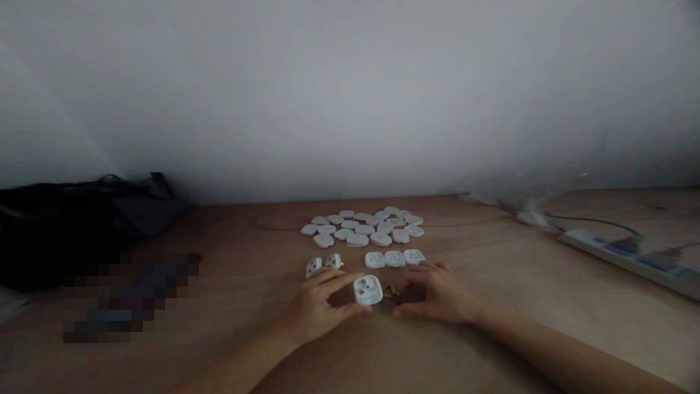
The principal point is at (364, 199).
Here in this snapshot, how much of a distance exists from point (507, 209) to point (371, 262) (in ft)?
1.568

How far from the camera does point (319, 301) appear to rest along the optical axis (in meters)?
0.223

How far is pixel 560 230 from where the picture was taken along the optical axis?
0.438m

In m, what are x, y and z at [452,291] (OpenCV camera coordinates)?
(0.116, 0.161, 0.235)

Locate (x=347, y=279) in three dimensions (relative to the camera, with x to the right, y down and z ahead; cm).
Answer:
(-2.5, 15.1, 25.4)

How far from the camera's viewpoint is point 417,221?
0.495 meters

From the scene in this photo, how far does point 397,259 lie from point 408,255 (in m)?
0.026

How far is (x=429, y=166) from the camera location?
57.3 cm

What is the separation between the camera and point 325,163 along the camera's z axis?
0.550 m

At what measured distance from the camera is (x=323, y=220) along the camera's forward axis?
0.514 meters

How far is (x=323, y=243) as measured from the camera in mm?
406

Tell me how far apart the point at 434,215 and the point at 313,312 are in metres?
0.431

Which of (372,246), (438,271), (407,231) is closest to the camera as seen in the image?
(438,271)

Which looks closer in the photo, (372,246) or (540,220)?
(372,246)

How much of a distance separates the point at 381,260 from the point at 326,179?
35.8cm

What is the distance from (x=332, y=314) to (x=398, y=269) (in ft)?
0.513

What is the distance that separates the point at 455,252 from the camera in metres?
0.380

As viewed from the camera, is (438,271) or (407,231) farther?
(407,231)

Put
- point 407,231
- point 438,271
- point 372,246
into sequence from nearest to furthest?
point 438,271, point 372,246, point 407,231

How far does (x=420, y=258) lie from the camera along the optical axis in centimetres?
36.3

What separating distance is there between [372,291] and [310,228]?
0.277 metres

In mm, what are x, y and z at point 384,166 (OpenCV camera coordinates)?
(62, -139, 573)

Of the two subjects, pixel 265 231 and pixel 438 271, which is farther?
pixel 265 231
